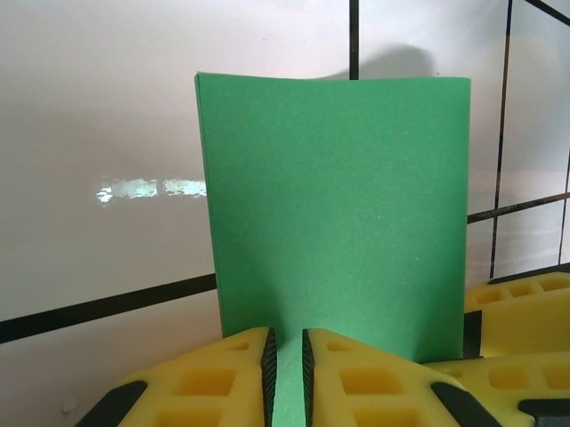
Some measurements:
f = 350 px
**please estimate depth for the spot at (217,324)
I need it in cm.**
~8.5cm.

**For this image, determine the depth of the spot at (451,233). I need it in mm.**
~113mm.

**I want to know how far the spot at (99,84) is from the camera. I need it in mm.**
~64mm.

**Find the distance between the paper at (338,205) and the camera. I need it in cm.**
~9.8cm.

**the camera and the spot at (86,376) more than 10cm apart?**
No.

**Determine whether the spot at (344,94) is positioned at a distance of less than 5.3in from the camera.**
Yes.

